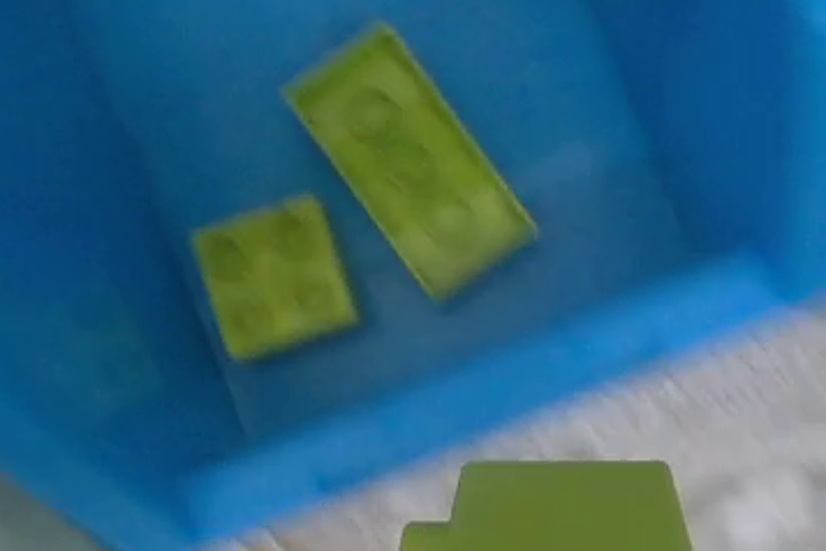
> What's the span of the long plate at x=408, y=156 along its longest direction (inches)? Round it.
Approximately 3 inches.
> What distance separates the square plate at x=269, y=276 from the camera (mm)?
The square plate at x=269, y=276 sits about 219 millimeters away.
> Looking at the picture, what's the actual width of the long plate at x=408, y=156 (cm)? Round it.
That'd be about 3 centimeters.
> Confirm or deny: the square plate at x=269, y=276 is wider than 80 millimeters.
no
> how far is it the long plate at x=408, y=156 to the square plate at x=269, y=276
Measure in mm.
approx 46 millimeters
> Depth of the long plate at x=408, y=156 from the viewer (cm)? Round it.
About 23 centimeters.
